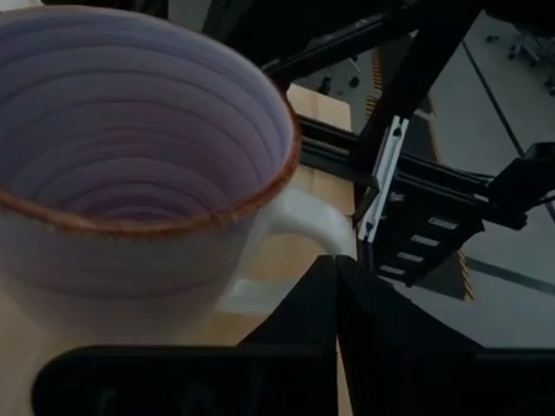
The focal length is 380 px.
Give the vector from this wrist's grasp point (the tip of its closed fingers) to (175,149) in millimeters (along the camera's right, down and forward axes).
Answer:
(-55, -42, 32)

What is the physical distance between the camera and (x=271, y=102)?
0.12 meters

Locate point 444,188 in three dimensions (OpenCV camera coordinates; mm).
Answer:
(250, -29, 545)

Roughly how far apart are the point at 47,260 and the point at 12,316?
0.10 metres

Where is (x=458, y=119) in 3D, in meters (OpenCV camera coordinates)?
(1.294, -0.632, 2.591)

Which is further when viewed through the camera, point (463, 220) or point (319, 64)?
point (463, 220)

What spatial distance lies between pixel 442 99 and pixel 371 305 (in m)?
3.04

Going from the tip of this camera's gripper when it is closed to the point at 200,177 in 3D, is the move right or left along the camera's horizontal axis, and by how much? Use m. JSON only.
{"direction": "left", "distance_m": 0.046}

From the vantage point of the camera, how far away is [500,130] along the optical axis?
273.6 centimetres

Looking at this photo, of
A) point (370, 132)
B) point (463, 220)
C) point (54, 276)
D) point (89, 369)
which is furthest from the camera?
point (463, 220)

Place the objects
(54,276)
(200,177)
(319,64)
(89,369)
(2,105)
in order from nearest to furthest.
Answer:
(89,369) < (54,276) < (2,105) < (200,177) < (319,64)

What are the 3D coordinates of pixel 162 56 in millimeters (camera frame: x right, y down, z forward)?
(-37, -49, 122)

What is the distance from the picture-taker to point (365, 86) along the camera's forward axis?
2515mm

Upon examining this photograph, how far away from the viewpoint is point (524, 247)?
1.89 m

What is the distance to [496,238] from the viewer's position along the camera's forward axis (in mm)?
1878

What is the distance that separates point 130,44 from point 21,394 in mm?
128

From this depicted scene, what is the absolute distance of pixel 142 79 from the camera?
0.13 metres

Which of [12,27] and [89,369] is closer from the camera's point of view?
[89,369]

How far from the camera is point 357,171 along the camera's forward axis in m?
0.50

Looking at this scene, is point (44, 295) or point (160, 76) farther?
point (160, 76)

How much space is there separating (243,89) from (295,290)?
73mm

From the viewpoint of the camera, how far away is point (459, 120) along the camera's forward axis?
2.60 m

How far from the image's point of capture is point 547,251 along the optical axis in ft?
6.33

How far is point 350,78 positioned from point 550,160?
87.13 inches

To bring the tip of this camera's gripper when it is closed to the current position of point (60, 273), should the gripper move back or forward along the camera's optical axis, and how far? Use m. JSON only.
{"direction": "back", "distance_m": 0.025}

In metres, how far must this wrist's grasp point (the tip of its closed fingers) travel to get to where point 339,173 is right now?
0.40

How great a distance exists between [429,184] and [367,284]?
508mm
